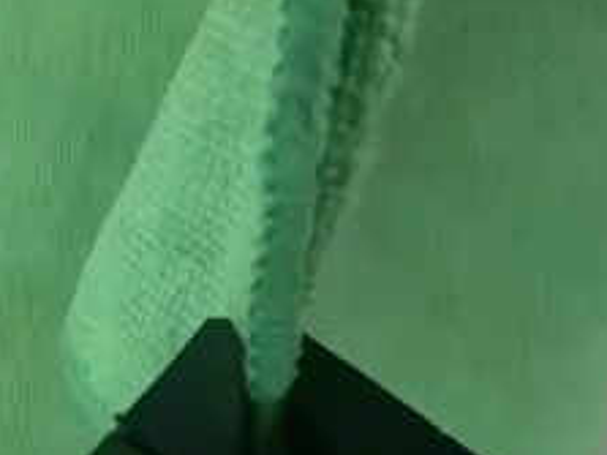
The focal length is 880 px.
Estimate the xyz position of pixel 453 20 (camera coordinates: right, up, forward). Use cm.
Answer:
(2.9, 4.1, 17.9)

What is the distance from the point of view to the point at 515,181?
0.644 ft

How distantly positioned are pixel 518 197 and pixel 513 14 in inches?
1.54

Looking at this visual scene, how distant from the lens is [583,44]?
0.633 feet

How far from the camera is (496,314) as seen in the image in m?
0.200

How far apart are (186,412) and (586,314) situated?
0.494ft

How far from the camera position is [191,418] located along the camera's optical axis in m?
0.077

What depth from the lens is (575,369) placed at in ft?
0.688

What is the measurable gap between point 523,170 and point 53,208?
100 mm

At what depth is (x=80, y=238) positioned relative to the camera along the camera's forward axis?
0.180m

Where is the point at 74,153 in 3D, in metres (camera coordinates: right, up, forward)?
(-0.048, 0.015, 0.180)

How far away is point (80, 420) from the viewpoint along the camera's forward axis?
0.177m

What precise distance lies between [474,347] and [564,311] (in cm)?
2.4

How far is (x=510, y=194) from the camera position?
19.6 cm

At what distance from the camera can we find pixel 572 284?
8.17 inches

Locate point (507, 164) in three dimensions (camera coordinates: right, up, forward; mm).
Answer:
(42, 13, 195)
